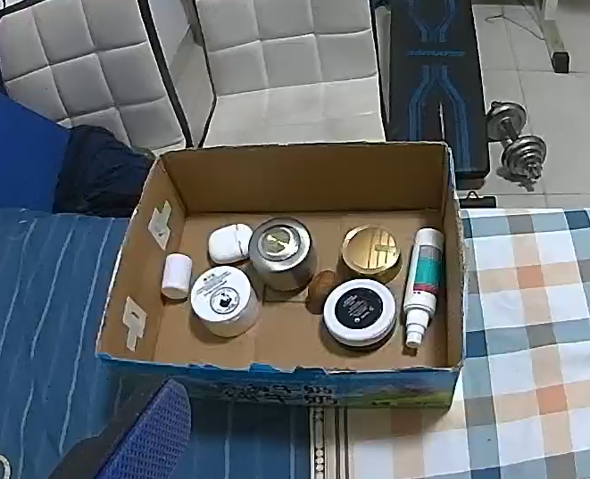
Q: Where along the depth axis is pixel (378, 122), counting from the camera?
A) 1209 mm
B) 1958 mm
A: A)
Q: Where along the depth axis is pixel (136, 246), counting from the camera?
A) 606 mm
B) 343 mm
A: A)
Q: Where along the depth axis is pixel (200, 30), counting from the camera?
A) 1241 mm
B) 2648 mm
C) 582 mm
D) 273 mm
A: A)
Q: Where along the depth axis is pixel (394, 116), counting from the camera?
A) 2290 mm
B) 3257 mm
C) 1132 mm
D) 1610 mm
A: D)
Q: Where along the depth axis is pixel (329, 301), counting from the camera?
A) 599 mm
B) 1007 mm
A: A)
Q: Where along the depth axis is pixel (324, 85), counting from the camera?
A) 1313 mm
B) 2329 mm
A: A)
